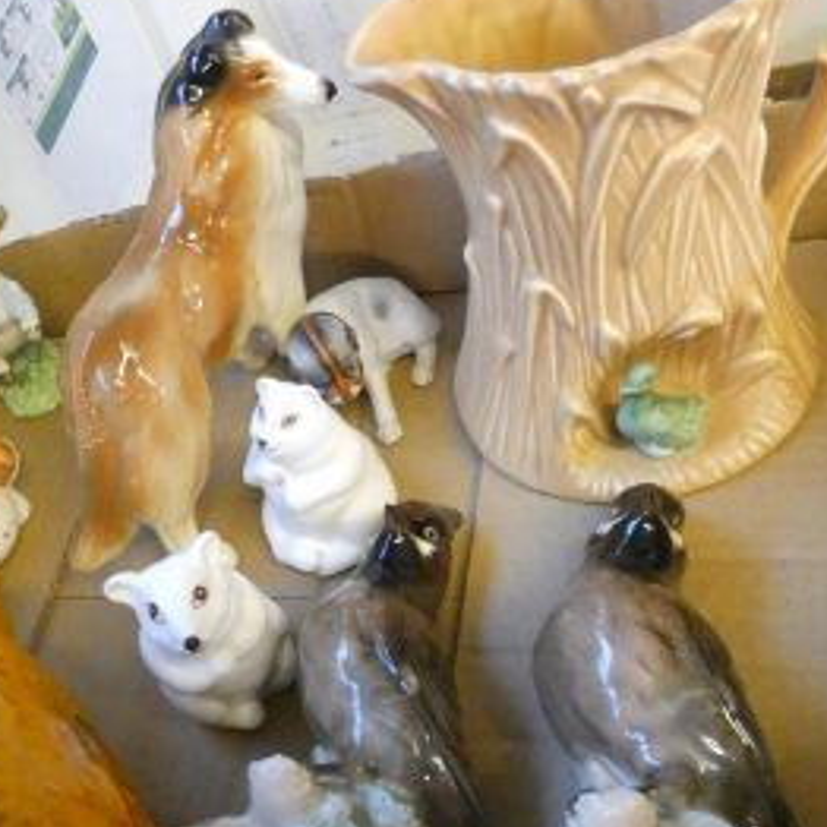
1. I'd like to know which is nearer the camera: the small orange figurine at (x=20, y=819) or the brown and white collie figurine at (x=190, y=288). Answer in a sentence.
Comparing how far the small orange figurine at (x=20, y=819) and the brown and white collie figurine at (x=190, y=288) are from the camera, the nearer is the small orange figurine.
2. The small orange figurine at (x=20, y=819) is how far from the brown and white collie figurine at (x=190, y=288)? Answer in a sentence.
From the brown and white collie figurine at (x=190, y=288) to the small orange figurine at (x=20, y=819) it is 23 centimetres.
